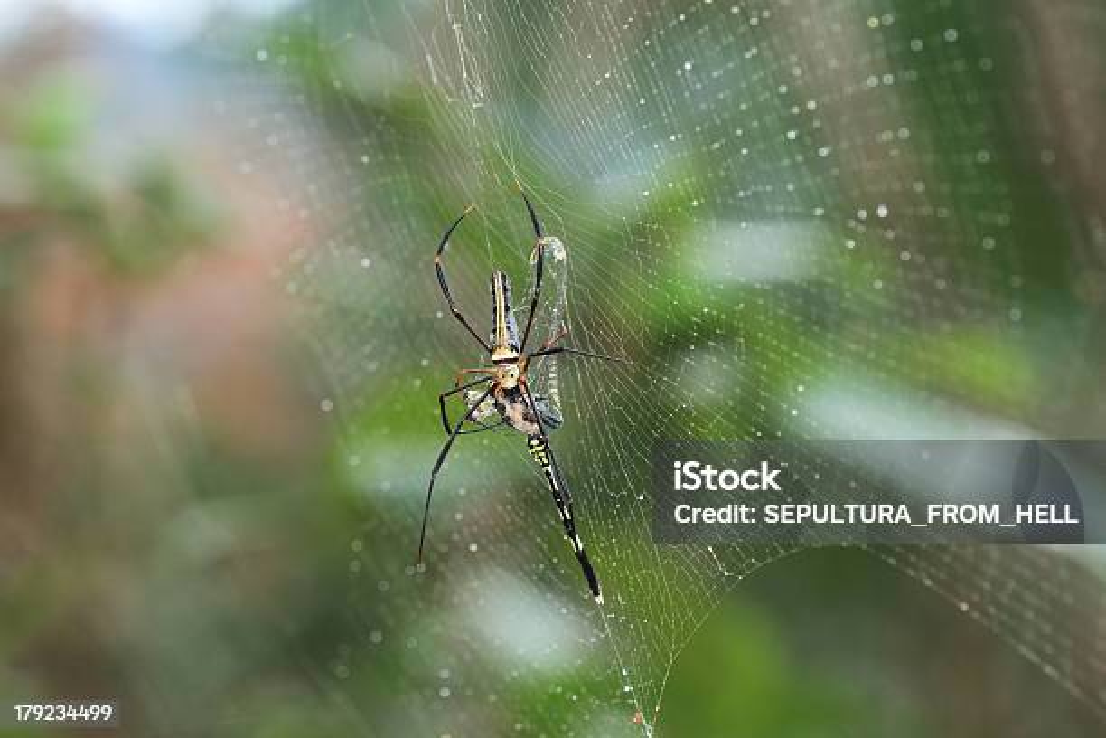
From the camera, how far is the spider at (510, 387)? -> 22.2 inches
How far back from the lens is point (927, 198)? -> 25.7 inches
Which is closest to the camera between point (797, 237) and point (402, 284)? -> point (797, 237)
